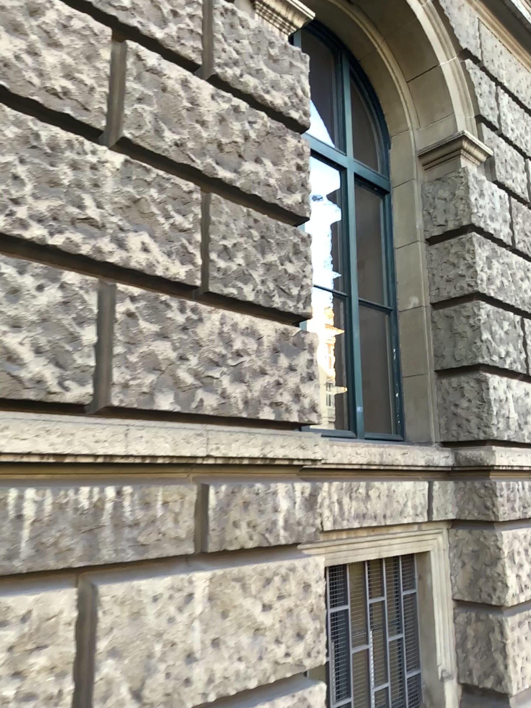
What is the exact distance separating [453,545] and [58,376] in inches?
116

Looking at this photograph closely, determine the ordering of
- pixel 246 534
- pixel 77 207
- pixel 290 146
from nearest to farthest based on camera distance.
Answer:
pixel 77 207
pixel 246 534
pixel 290 146

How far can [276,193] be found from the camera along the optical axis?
280cm

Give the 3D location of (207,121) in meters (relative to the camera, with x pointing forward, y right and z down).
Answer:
(2.56, -0.25, -0.98)

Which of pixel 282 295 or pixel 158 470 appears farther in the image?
pixel 282 295

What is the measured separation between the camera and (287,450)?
257 centimetres

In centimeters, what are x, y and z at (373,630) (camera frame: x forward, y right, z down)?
(351, 65, 170)

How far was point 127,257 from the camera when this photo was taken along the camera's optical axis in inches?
85.2

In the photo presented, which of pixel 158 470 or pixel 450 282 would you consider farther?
pixel 450 282

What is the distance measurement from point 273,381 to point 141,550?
914mm

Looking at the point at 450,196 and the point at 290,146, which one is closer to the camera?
the point at 290,146

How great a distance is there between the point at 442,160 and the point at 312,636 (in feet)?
11.5

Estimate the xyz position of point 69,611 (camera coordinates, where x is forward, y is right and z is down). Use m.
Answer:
(1.81, -0.60, 0.81)

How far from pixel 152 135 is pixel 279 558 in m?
1.82

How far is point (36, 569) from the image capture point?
5.75ft

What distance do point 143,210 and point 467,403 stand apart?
8.89ft

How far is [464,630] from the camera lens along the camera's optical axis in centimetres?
376

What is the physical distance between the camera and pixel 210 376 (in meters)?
2.34

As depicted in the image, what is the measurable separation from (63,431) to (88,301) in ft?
1.50

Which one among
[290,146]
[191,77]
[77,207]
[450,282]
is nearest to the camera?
[77,207]

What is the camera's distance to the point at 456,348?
13.6ft

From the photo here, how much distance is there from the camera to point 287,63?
304cm

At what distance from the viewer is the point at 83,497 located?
6.27ft
